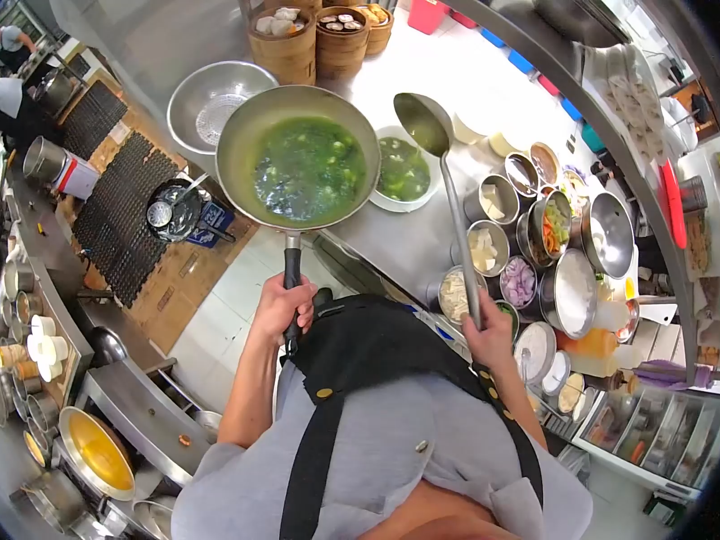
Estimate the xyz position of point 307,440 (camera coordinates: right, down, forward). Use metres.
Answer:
(-0.039, 0.136, 0.189)

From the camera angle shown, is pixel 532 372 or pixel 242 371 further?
pixel 532 372

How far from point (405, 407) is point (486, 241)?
0.506 meters

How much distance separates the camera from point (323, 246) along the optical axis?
1029 mm

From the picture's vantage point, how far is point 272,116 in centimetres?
46.3

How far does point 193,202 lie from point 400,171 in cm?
87.0

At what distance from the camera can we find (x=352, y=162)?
510 mm

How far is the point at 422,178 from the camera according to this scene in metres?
0.592

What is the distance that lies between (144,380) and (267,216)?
0.905m

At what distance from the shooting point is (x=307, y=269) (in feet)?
4.607

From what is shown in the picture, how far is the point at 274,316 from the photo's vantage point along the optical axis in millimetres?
354

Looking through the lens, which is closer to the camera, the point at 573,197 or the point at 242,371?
the point at 242,371

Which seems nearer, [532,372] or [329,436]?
[329,436]

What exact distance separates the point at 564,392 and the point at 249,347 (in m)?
0.806

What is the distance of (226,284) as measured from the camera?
1.315 meters

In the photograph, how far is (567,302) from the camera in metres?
0.545

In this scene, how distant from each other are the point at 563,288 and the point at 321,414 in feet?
2.067

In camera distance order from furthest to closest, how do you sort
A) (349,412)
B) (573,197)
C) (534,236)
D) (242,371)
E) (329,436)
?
(573,197)
(534,236)
(242,371)
(349,412)
(329,436)

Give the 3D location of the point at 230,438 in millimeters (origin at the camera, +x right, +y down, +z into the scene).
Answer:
(-187, 253, 325)

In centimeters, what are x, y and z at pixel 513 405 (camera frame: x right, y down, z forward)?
(24.7, 21.4, 35.4)

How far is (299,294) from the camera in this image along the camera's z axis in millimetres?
374

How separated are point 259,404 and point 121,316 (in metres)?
1.498

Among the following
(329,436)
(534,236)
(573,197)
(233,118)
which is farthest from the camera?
(573,197)
